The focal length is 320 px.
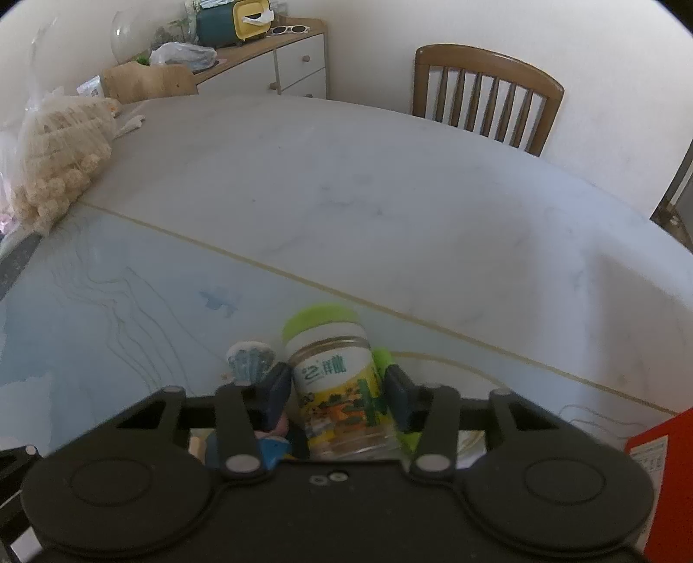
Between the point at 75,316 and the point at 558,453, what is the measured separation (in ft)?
1.070

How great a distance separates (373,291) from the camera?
224 millimetres

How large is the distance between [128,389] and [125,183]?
11.11 inches

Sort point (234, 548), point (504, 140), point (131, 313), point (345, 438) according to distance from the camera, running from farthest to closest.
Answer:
point (504, 140)
point (131, 313)
point (345, 438)
point (234, 548)

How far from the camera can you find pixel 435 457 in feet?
0.193

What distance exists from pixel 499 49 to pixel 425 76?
252 mm

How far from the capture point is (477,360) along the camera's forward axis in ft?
0.631

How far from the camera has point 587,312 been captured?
0.209m

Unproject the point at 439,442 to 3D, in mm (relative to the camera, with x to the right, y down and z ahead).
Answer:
(22, 33, 65)

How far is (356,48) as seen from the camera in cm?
82.2

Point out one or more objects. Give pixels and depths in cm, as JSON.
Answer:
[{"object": "green-lidded jar", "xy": [334, 368], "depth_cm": 13.2}]

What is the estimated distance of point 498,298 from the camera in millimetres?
218

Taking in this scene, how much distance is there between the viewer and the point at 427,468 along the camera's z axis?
56 mm

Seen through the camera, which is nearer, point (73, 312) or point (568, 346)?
point (568, 346)

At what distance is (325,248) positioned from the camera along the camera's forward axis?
24.7cm

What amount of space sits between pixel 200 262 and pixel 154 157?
23.6cm

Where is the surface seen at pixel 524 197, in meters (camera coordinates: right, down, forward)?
(0.193, -0.104, 0.286)

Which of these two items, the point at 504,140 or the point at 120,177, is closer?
the point at 120,177
